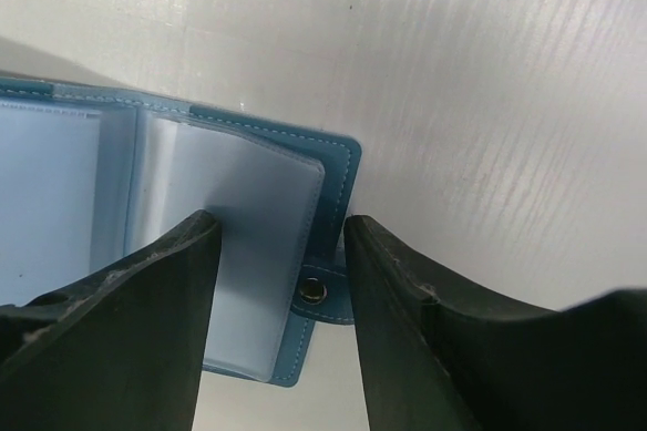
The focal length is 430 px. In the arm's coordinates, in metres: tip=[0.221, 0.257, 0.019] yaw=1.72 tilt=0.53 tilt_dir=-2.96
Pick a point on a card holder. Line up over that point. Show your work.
Card holder: at (96, 168)
Where the gripper would land: (286, 226)
Offset right in the image ≈ -0.057 m
Offset up in the image ≈ 0.025 m
Image right, in the arm's axes = (cos(yaw), sin(yaw)) = (cos(1.72), sin(1.72)) = (-0.149, 0.989)
Image up, in the arm's axes = (-sin(yaw), cos(yaw)) = (-0.989, -0.149)
Move = offset right × image right + offset up × image up = -0.057 × (-0.149, 0.989) + 0.025 × (-0.989, -0.149) = (-0.016, -0.060) m
Target = tip + move = (0.221, 0.257) + (-0.016, -0.060) = (0.205, 0.197) m
Length of the move = √((-0.016)² + (-0.060)²) = 0.062 m
Lined up before moving (within 0.02 m)? 0.062 ≥ 0.02, so no
